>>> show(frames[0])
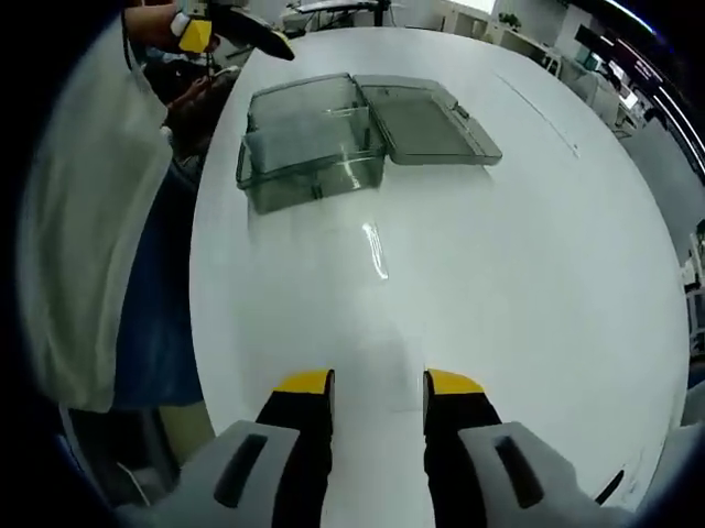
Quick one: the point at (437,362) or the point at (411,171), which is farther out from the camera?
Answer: the point at (411,171)
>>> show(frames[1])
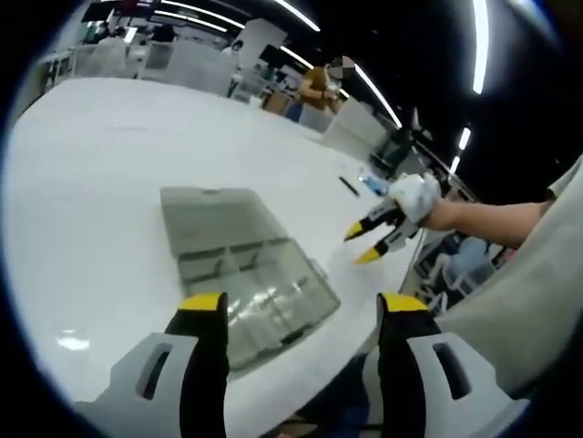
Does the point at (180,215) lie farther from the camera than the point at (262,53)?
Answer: no
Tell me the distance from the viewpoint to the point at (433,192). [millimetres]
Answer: 237 mm
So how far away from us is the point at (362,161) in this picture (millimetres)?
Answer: 1659 mm
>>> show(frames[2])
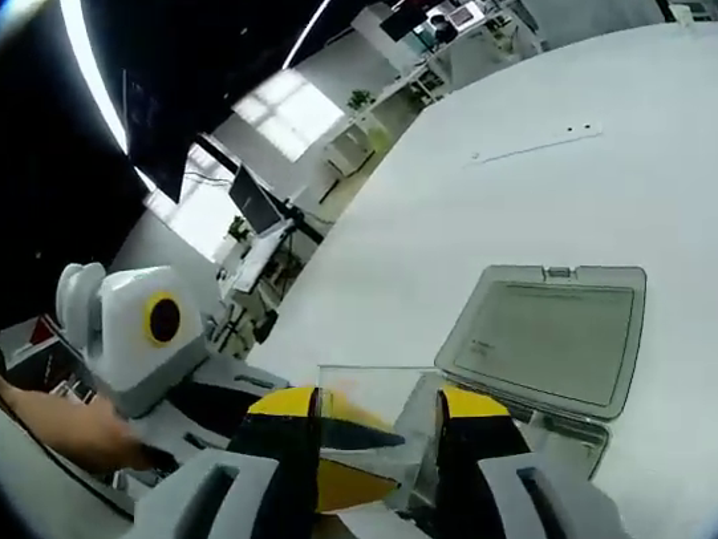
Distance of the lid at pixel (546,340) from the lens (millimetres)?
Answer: 189 mm
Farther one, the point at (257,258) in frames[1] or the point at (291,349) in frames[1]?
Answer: the point at (257,258) in frames[1]
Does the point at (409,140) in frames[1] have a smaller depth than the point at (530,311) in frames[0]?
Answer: no
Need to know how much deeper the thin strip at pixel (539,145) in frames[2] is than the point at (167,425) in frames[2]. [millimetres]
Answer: 254 mm
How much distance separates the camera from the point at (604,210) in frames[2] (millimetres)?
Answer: 207 mm
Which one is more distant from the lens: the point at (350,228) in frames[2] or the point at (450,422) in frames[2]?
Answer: the point at (350,228) in frames[2]
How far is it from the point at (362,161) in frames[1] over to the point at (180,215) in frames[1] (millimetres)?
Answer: 1676 mm
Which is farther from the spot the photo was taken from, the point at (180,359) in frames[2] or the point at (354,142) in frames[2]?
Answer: the point at (354,142) in frames[2]
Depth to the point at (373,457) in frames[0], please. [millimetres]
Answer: 124 mm
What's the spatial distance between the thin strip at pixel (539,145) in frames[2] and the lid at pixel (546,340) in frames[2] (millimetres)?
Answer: 336 mm
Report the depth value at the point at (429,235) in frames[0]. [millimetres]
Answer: 183 mm
